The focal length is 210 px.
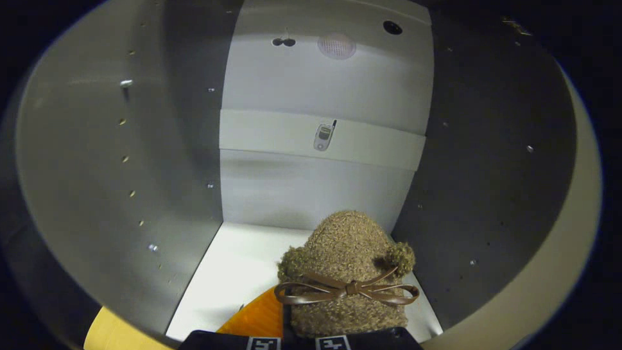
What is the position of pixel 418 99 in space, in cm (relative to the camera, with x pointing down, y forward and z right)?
(-14.9, 29.9, 17.9)

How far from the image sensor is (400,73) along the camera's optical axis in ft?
0.93

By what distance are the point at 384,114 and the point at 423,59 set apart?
14.9 cm

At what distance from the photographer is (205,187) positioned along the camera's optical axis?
274 millimetres

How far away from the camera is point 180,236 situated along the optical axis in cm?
19.8

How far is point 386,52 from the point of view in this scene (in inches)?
10.64

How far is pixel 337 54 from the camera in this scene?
27.3cm

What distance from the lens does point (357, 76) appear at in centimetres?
28.8

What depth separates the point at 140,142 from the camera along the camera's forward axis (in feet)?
0.41

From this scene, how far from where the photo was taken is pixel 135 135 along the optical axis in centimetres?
11.6

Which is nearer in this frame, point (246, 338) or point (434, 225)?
point (246, 338)

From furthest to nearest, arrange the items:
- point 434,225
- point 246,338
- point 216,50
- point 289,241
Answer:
point 289,241 > point 434,225 > point 216,50 > point 246,338

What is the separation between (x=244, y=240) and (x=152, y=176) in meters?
0.21

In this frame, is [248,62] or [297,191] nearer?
[248,62]

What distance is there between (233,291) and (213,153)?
0.739 feet

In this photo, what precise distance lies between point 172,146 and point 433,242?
0.35 m

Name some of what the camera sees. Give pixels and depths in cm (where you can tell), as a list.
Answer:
- orange sole (259, 320): 7.9 cm
- dark side wall (487, 166)
- white floor panel (233, 275): 23.2 cm
- fuzzy brown shoe (347, 275)
- shoe cabinet (327, 140): 32.1 cm

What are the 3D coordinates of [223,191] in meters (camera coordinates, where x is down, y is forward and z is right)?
(0.030, 0.344, -0.153)
